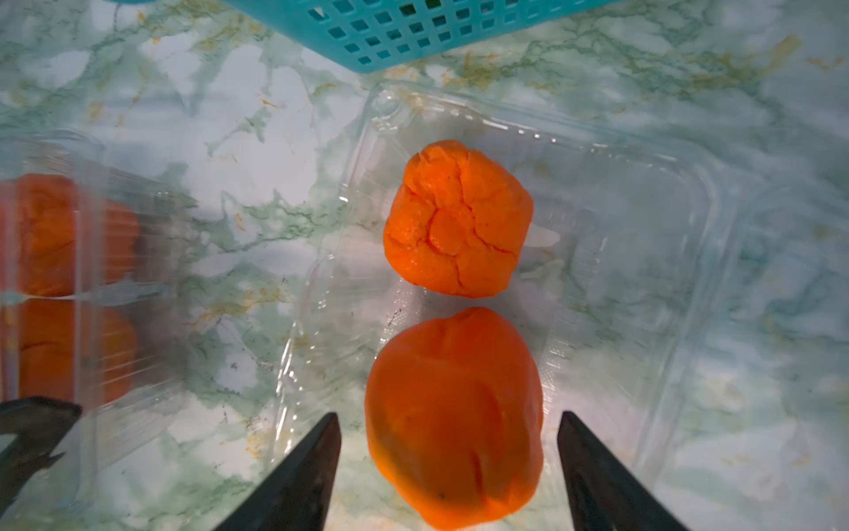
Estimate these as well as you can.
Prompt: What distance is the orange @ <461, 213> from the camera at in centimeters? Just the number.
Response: 11.8

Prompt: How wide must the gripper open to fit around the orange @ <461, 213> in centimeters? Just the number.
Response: 5.6

